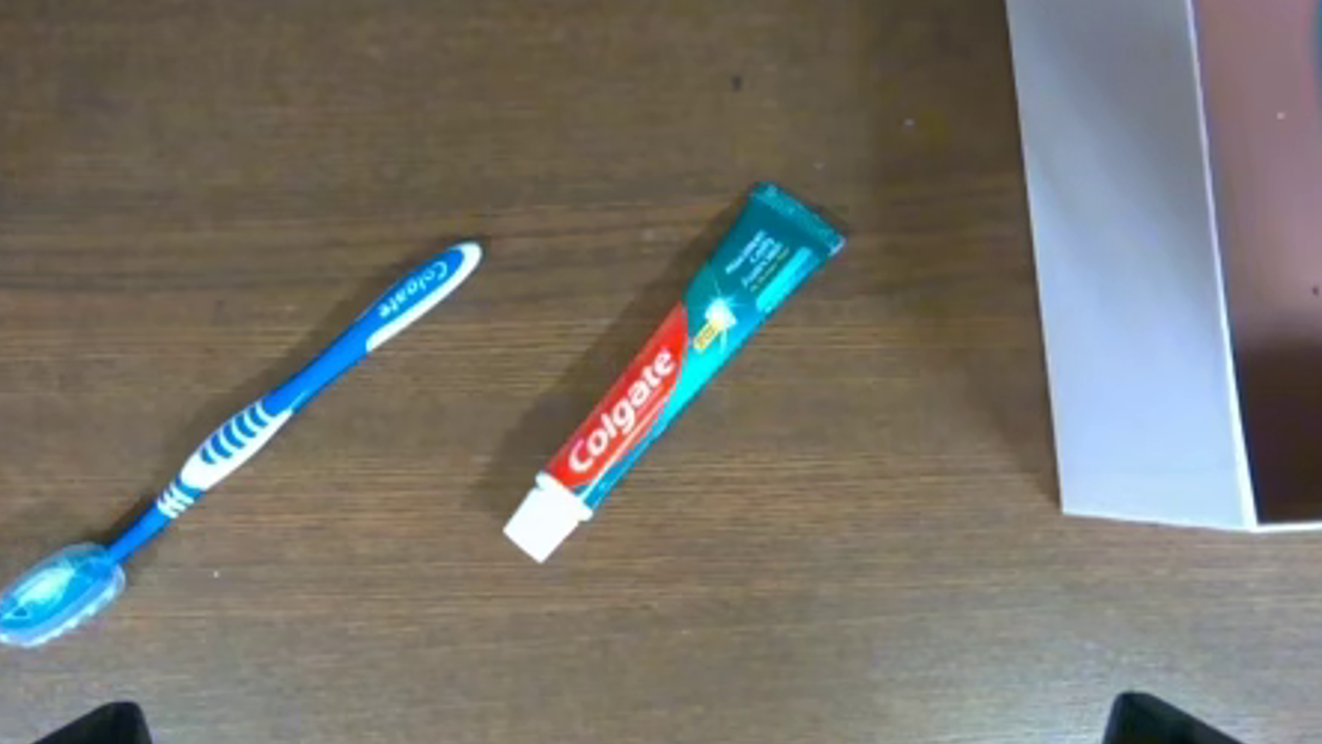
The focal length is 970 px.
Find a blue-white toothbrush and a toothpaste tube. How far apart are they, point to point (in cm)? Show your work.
Blue-white toothbrush: at (69, 587), depth: about 28.8 cm
Toothpaste tube: at (784, 242), depth: about 31.8 cm
Difference in the image plane: about 24.4 cm
Depth difference = 31.8 - 28.8 = 3.0 cm
Straight-line distance = sqrt(difference in the image plane^2 + depth difference^2) = sqrt(24.4^2 + 3.0^2) = 24.6 cm
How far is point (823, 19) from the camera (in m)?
0.334
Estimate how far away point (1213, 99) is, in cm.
34.0
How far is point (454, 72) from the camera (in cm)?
32.4
